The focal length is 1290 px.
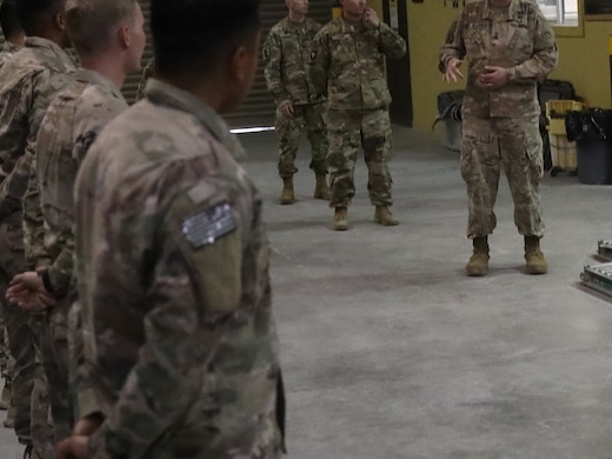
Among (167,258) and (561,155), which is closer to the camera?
(167,258)

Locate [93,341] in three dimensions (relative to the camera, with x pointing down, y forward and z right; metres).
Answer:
(0.18, 2.06, -0.34)

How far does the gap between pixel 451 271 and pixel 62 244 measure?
461 cm

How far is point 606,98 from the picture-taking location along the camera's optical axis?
10.7m

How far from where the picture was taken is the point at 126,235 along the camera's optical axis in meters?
1.95

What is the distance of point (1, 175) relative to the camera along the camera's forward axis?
4.26 meters

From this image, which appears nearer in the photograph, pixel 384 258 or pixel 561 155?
pixel 384 258

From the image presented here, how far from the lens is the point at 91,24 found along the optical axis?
122 inches

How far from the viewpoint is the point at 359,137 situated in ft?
30.3

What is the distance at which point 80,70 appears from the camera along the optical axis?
10.5 ft

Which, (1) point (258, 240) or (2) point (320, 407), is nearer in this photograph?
(1) point (258, 240)

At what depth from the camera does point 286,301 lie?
7.15 m

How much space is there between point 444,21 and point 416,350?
28.1 feet

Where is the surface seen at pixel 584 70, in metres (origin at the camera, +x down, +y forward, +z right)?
(-1.36, 11.05, 2.37)

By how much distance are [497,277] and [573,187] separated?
3131 mm

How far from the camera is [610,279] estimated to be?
6.72 meters

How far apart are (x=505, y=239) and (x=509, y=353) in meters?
2.60

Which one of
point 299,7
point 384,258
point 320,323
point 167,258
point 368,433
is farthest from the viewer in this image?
point 299,7

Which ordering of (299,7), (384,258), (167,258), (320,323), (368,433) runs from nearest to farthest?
(167,258) → (368,433) → (320,323) → (384,258) → (299,7)

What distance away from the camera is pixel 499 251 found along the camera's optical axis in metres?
8.05

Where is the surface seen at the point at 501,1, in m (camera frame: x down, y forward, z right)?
(-1.25, 7.11, 1.08)

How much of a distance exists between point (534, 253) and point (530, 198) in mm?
321

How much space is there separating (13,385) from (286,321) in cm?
247
